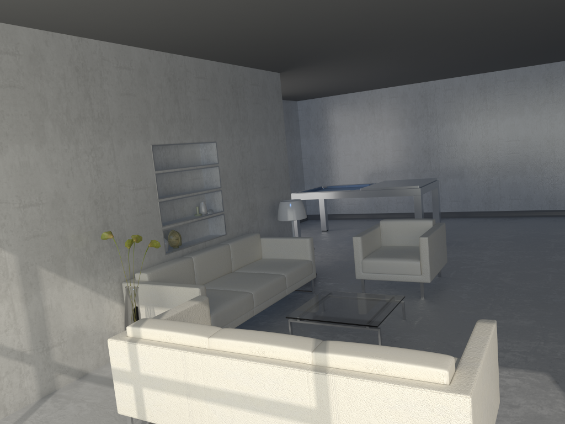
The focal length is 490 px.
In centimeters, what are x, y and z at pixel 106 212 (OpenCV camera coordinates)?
(-138, 0, 385)

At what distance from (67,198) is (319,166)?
23.1 feet

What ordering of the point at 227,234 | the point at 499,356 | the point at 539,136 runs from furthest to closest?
the point at 539,136, the point at 227,234, the point at 499,356

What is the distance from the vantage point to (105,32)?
3.61 meters

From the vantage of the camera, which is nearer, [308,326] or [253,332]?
[253,332]

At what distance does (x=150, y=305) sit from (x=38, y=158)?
135cm

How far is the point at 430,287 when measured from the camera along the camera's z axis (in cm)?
496

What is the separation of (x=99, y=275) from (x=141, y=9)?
1966 millimetres

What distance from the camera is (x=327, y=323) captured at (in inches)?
150

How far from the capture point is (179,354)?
7.92 feet

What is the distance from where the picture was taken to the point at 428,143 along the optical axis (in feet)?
29.5

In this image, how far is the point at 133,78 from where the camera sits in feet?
13.5

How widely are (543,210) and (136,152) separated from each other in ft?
22.9

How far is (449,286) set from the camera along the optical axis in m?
4.96

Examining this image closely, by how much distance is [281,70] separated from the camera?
6063 mm

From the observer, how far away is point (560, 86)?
25.7ft

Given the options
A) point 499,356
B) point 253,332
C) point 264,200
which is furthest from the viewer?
point 264,200

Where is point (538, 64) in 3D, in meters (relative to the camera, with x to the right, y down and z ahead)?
(4.15, -2.38, 7.93)

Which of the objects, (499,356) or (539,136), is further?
(539,136)

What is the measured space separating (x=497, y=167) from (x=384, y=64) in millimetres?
3377

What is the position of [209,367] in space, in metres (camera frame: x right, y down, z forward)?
(-0.34, 0.74, 2.33)

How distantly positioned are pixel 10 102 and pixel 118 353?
1.81 metres

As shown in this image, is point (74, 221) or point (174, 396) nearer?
point (174, 396)
